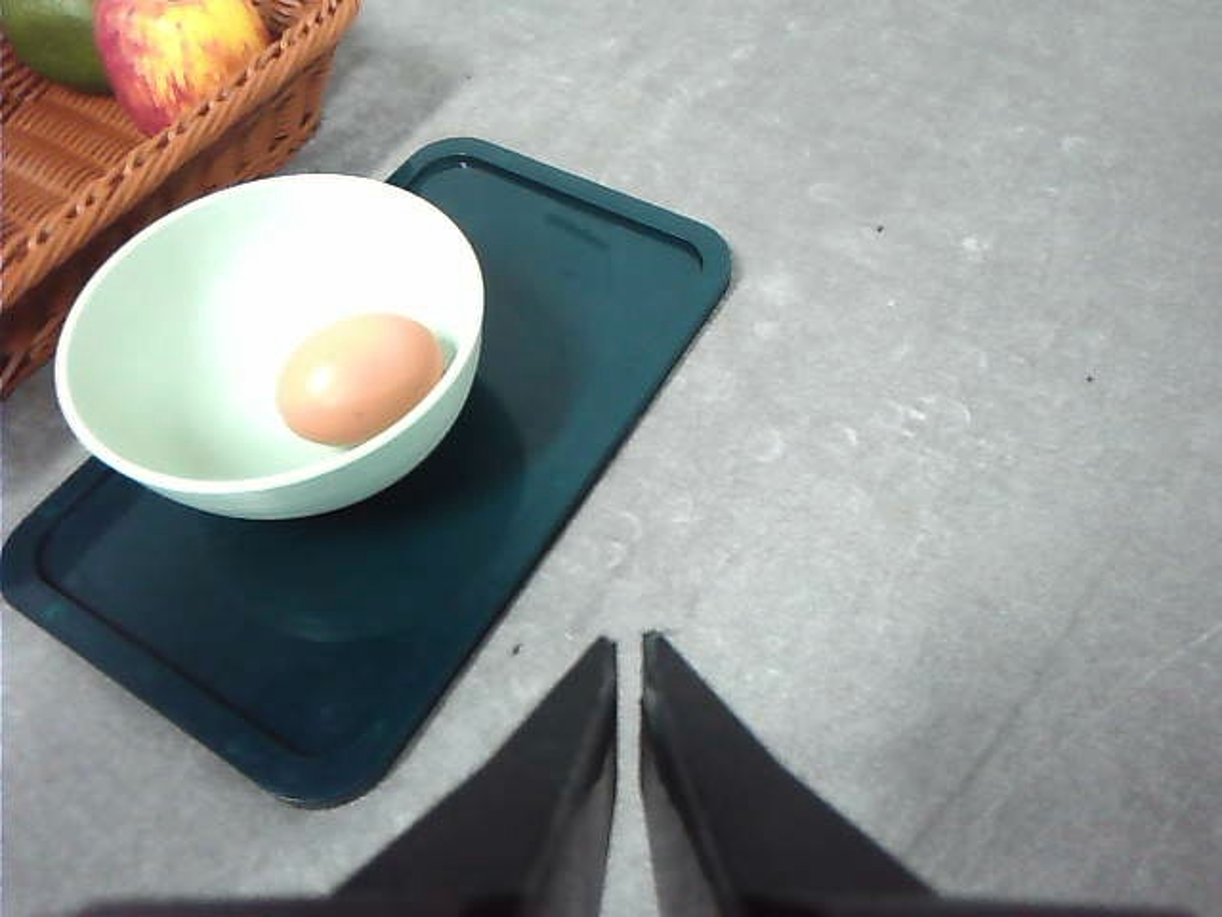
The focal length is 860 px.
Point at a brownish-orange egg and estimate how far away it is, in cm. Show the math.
Pixel: (363, 371)
Opposite edges: (282, 415), (434, 339)
Span in the image = √((434 − 282)² + (415 − 339)²) = 170 px
Physical span ≈ 5.7 cm
Depth = focal length × physical span ÷ span in the image = 860 × 5.7 ÷ 170 = 28.8 cm
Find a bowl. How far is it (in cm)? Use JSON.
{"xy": [180, 335], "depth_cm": 30.2}
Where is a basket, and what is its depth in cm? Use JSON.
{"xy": [79, 220], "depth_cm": 29.1}
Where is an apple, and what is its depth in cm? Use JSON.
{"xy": [172, 52], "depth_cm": 34.8}
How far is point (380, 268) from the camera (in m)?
0.32
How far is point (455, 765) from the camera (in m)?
0.26
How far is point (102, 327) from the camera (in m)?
0.28
